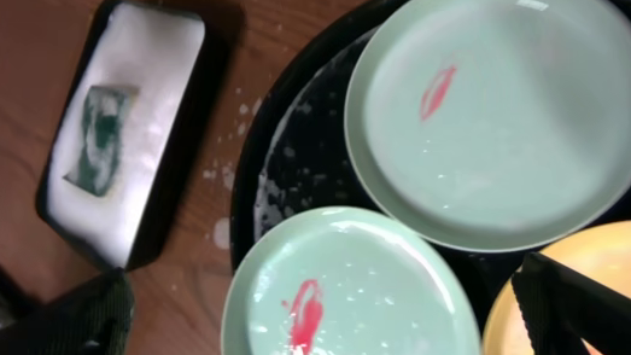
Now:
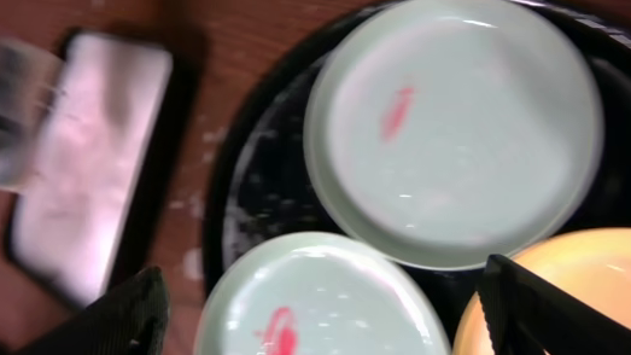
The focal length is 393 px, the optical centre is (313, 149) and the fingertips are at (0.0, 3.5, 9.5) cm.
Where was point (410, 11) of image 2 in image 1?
out of view
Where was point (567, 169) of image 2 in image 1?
[618, 158]
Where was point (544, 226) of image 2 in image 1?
[589, 215]
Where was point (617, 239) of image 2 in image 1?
out of view
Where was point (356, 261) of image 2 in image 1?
[387, 238]
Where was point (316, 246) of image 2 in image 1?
[346, 222]
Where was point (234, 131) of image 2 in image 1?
[270, 105]
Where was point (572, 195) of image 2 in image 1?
[622, 185]
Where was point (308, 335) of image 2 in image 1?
[334, 308]
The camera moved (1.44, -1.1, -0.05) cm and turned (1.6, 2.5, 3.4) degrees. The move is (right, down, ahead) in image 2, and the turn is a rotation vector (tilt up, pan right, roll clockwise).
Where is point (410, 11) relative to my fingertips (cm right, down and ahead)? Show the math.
In image 1: out of view, so can't triangulate
Depth: about 28.1 cm
Right of the camera = (x - centre x) * depth / focal length = (410 - 313) * 28.1 / 393 = 6.9 cm
Down from the camera = (y - centre y) * depth / focal length = (11 - 149) * 28.1 / 393 = -9.9 cm
Offset = (right, down, depth) - fingertips = (6.9, -9.9, 28.1) - (0.0, 3.5, 9.5) = (6.9, -13.4, 18.6) cm
Would the fingertips close on that exact spot? no
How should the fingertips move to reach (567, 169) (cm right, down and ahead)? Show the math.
In image 1: (618, 158)
Lens distortion: small
Corrected for the turn = (618, 158) rotated by (-1.6, -2.5, -3.4) degrees = (592, 151)
Parallax in x = 592 - 567 = 25 px
Pixels from centre = 592 - 313 = 279 px
Depth = (focal length * move right - pixels from centre * move ahead) / parallax = (393 * 1.44 - 279 * (-0.05)) / 25 = (565.92 - (-13.95)) / 25 = 579.87 / 25 = 23.2 cm
Right of the camera: about 15.2 cm
Down from the camera: about 1.2 cm
Offset = (right, down, depth) - fingertips = (15.2, 1.2, 23.2) - (0.0, 3.5, 9.5) = (15.2, -2.3, 13.7) cm
Would the fingertips close on that exact spot? no
